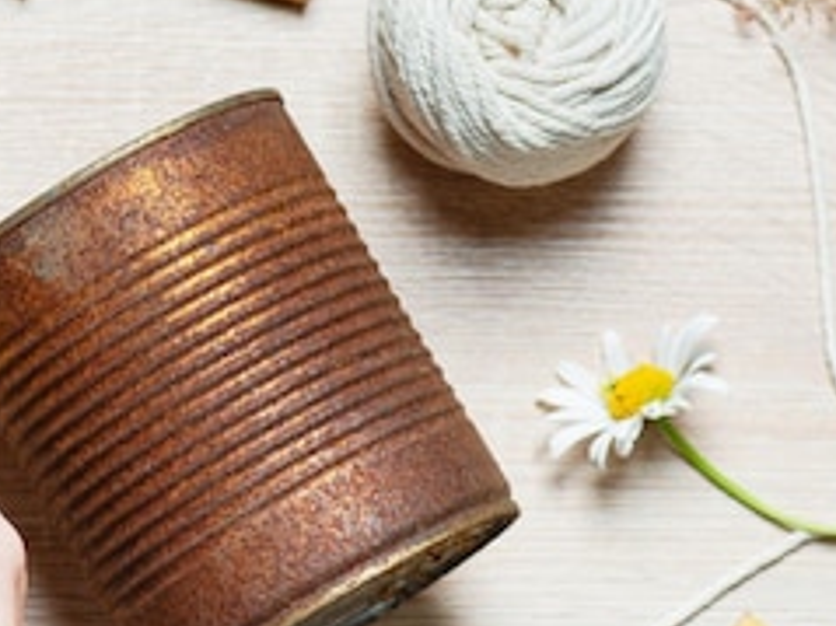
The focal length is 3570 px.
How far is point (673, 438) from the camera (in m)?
0.891
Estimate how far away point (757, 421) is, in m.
0.897
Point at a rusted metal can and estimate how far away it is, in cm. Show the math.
Location: (218, 400)
Edge pixels: (85, 169), (358, 624)
Apparent size = sqrt((358 - 85)^2 + (624 - 169)^2) = 531 px
Real size ≈ 12.1 cm
Distance from the camera = focal length * real size / apparent size = 3570 * 12.1 / 531 = 81.4 cm
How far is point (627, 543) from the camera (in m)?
0.891
